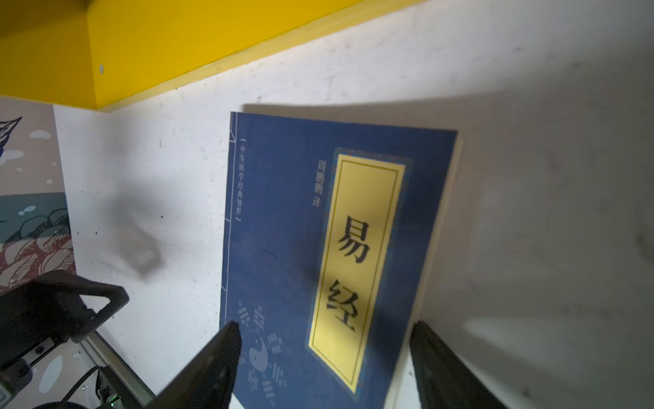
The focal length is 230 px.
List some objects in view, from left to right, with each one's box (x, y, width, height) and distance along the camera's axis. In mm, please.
yellow box: [0, 0, 423, 112], 234 mm
dark blue book: [221, 113, 235, 296], 108 mm
yellow box: [309, 154, 96, 239], 97 mm

